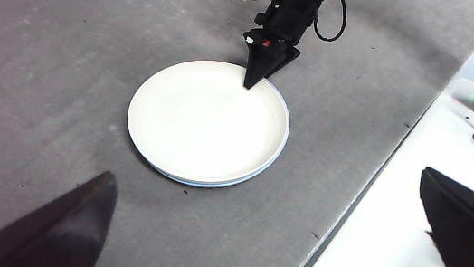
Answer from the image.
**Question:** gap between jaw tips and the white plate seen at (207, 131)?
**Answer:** Around 426 millimetres

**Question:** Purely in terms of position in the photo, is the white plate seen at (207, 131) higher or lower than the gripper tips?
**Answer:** Higher

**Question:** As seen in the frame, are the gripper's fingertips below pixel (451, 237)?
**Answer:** No

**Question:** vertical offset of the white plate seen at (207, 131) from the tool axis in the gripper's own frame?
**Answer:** Down by 179 millimetres

